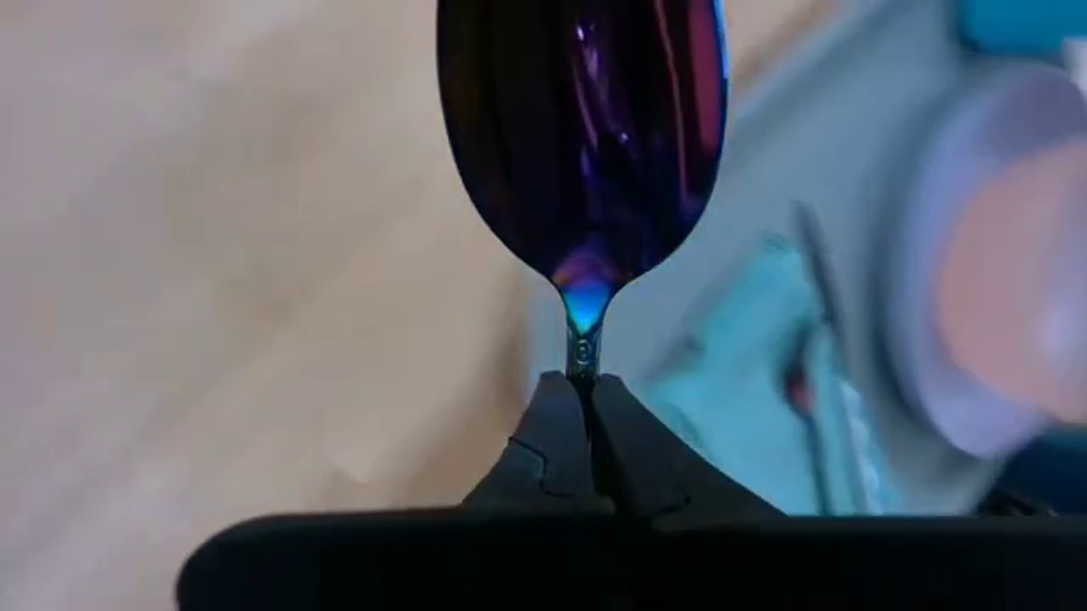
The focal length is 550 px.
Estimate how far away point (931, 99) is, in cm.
34.9
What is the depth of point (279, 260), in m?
0.192
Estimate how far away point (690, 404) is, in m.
0.275
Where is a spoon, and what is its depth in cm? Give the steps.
Pixel: (583, 126)
Opposite edges: (473, 200), (707, 200)
Span in the image = 707 - 473 = 234 px
True span ≈ 4.3 cm
Distance = focal length * true span / span in the image = 550 * 4.3 / 234 = 10.1 cm
